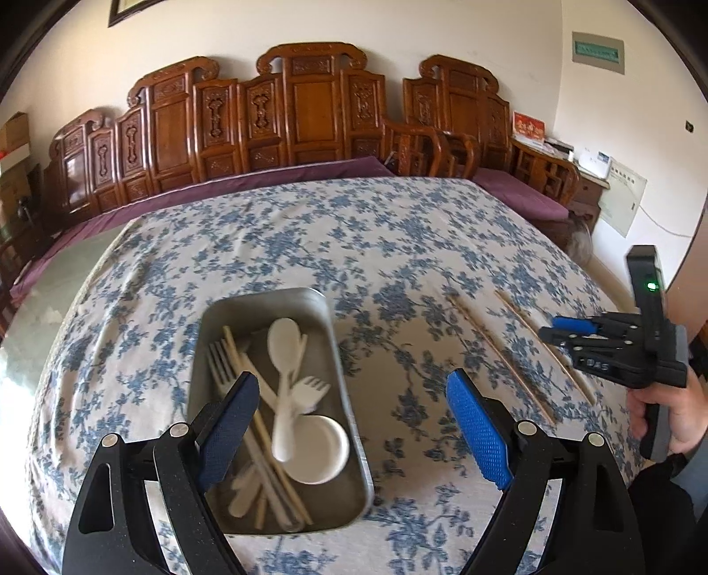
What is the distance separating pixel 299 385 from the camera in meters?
0.22

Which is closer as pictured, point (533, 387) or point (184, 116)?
point (533, 387)

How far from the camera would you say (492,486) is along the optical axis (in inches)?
6.61

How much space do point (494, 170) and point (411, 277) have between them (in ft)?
4.56

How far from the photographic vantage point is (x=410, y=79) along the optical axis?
102.2 cm

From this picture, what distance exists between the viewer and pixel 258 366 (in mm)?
253

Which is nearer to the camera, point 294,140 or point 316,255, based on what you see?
point 316,255

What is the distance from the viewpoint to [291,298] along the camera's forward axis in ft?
0.87

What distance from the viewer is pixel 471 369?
0.846 ft

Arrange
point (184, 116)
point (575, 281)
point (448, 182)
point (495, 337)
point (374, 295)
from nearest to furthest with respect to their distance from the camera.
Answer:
point (495, 337), point (374, 295), point (575, 281), point (448, 182), point (184, 116)

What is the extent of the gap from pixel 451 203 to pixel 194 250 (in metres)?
0.54

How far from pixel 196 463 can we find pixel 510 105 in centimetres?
196.6

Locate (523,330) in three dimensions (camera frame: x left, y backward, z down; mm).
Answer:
(-215, -296, 37)

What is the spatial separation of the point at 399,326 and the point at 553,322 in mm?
192

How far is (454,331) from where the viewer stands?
296mm

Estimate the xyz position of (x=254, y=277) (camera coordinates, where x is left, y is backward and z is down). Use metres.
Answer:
(0.137, -0.357, -0.032)

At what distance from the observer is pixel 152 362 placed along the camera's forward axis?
0.25 metres
